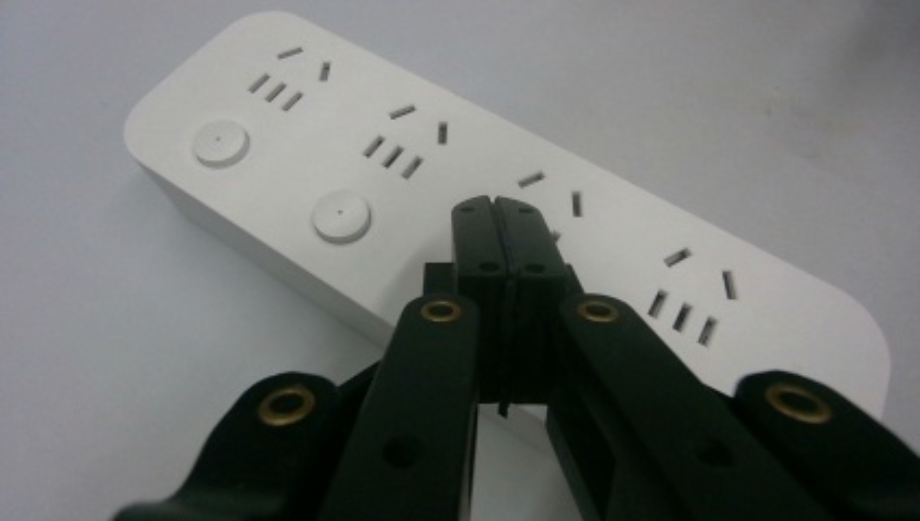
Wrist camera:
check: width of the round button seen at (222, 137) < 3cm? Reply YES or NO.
YES

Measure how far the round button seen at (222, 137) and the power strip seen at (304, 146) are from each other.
about 2.2cm

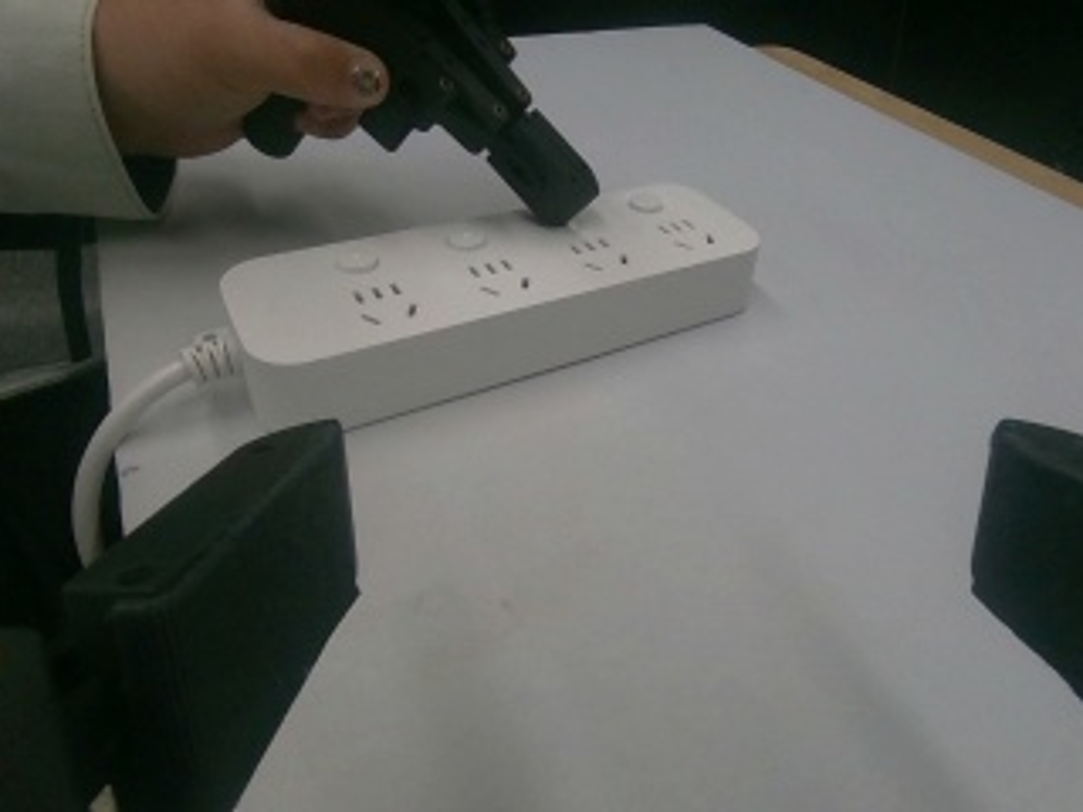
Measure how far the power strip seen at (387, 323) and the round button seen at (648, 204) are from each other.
about 13.5cm

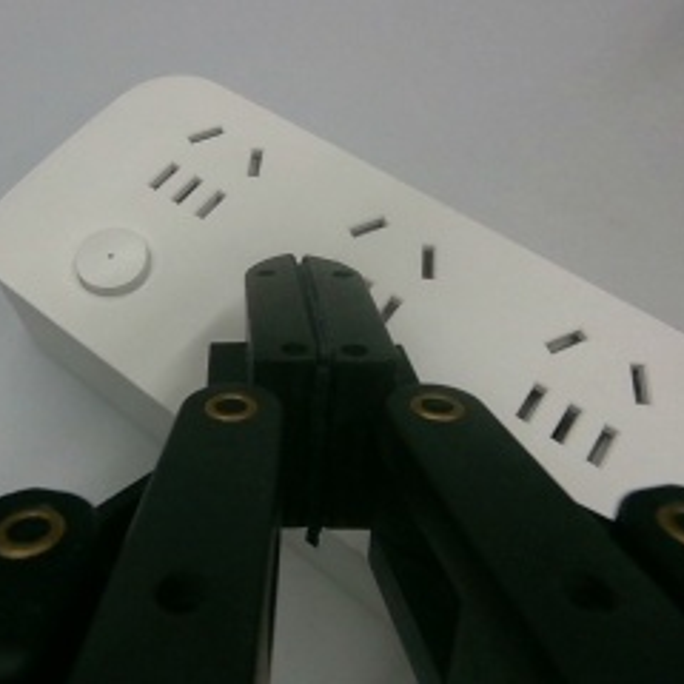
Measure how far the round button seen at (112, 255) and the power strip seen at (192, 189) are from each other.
about 2.4cm

